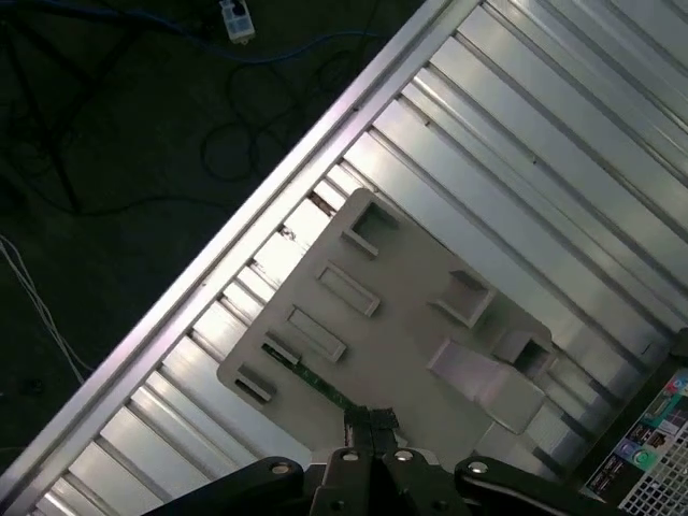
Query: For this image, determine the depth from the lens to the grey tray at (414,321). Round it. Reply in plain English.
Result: Its depth is about 37 centimetres.
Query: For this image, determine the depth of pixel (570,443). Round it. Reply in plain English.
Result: Its depth is about 37 centimetres.
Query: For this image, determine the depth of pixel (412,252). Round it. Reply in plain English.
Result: Its depth is about 37 centimetres.
